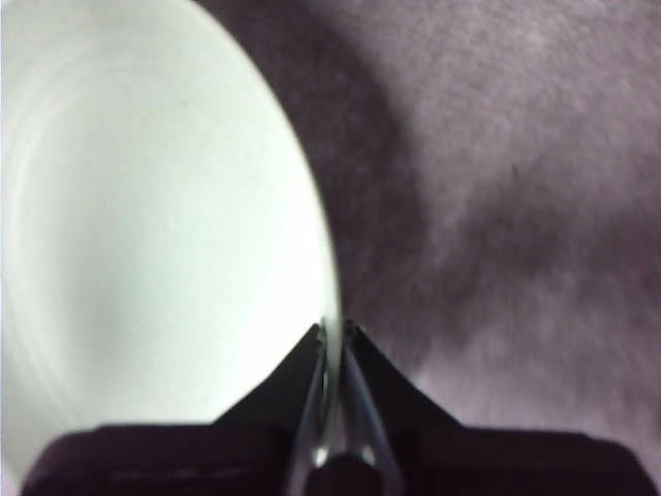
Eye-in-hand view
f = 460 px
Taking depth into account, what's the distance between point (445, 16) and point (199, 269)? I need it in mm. It's about 108 millimeters.
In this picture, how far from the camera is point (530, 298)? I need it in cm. It's about 12.4 centimeters away.
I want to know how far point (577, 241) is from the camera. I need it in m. Close to 0.117 meters.
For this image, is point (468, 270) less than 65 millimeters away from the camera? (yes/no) No.
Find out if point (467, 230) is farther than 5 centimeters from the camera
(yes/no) Yes.
